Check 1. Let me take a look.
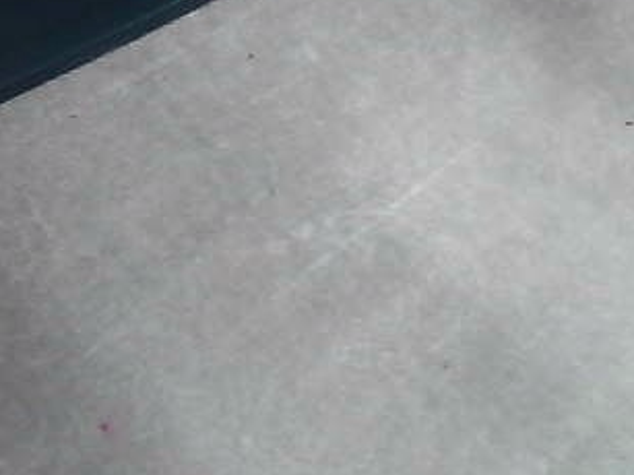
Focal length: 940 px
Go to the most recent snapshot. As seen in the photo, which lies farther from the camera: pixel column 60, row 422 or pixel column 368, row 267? pixel column 368, row 267
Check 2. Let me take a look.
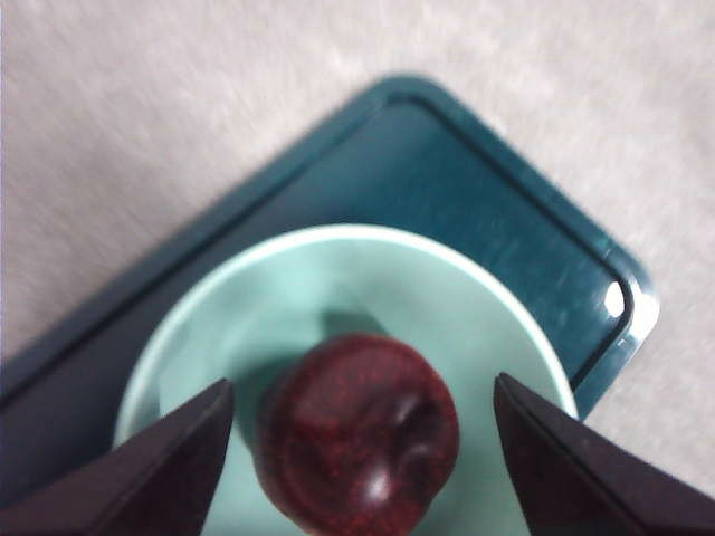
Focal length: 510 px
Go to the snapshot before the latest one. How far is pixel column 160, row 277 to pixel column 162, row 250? about 1.0 cm
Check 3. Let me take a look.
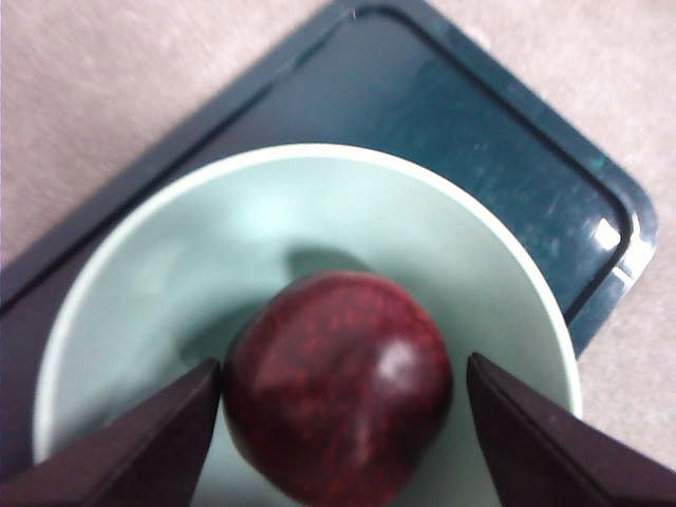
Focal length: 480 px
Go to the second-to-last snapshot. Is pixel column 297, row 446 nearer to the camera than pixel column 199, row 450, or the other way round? pixel column 199, row 450
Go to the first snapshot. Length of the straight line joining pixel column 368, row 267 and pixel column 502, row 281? about 5.8 cm
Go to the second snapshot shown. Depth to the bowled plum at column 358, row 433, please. about 13.4 cm
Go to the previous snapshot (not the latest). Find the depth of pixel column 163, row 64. about 23.0 cm
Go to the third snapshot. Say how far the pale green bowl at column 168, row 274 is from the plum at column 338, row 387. about 6.3 cm
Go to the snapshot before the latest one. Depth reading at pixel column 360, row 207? about 21.8 cm
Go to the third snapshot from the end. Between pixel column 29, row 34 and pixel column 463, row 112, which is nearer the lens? pixel column 29, row 34
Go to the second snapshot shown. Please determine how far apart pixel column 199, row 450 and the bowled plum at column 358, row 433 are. about 4.6 cm
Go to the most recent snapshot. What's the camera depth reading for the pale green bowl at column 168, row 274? about 13.4 cm
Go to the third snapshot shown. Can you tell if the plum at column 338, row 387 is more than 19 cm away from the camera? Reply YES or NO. NO
